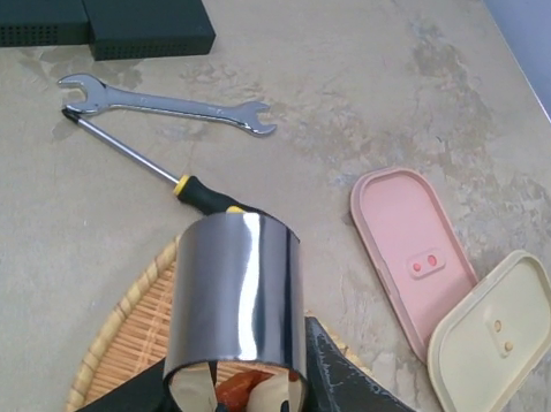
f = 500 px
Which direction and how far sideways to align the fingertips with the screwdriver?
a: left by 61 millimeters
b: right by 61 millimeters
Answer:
a
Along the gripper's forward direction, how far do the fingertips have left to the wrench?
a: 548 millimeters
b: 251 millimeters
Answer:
b
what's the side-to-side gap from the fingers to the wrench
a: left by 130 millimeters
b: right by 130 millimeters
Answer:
a
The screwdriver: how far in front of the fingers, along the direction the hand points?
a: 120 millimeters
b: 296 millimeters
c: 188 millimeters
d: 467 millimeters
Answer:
c
